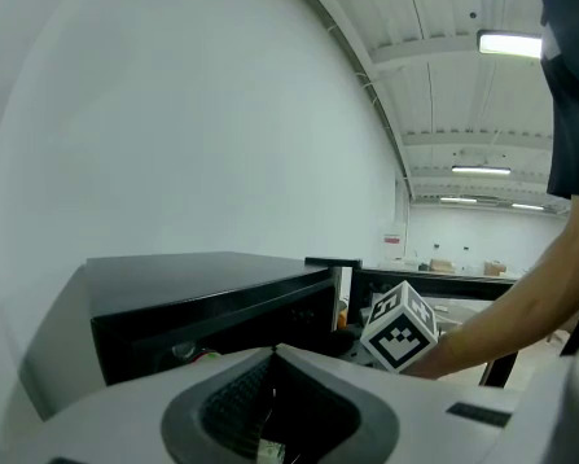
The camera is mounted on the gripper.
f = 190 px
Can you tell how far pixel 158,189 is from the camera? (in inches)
16 in.

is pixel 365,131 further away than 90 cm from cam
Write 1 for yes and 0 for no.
1

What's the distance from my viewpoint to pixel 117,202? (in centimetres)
32 cm.

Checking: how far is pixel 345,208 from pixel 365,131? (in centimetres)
103 cm.

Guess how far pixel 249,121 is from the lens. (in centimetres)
63 cm.

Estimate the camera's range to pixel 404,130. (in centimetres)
306 cm.

